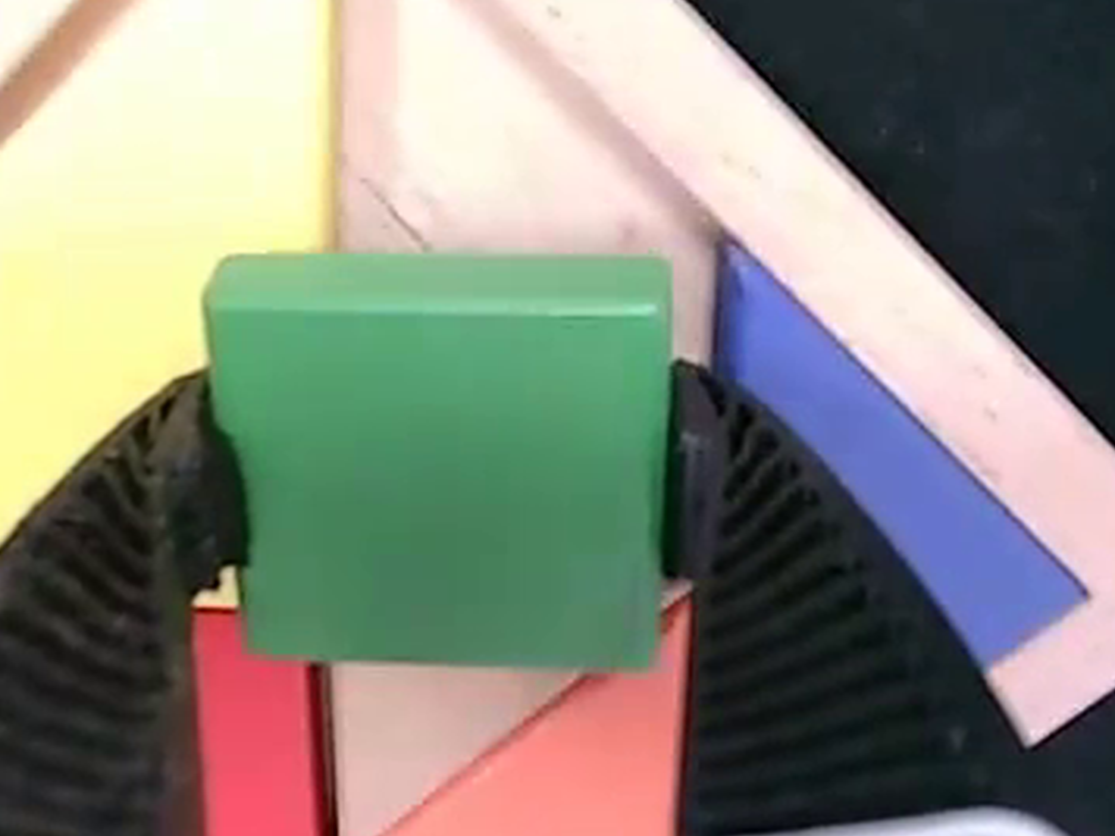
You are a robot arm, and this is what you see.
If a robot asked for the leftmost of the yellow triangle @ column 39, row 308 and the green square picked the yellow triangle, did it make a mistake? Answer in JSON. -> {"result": "no"}
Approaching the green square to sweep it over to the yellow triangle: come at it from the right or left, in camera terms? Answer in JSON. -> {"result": "right"}
